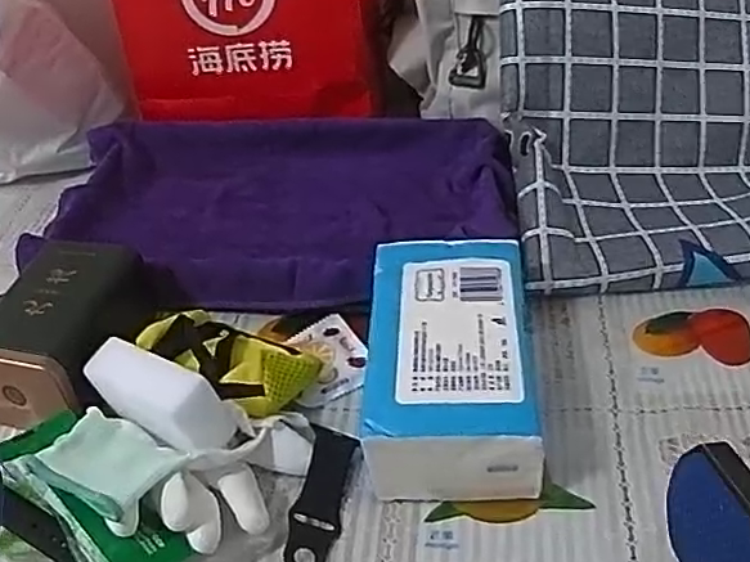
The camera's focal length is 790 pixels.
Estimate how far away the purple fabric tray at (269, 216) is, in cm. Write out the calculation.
True span ≈ 35.6 cm
Edge pixels: (53, 219), (514, 211)
Span in the image = sqrt((514 - 53)^2 + (219 - 211)^2) = 461 px
Depth = focal length * true span / span in the image = 790 * 35.6 / 461 = 61.0 cm
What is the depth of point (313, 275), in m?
0.521
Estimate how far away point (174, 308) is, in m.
0.550
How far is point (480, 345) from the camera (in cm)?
41.2
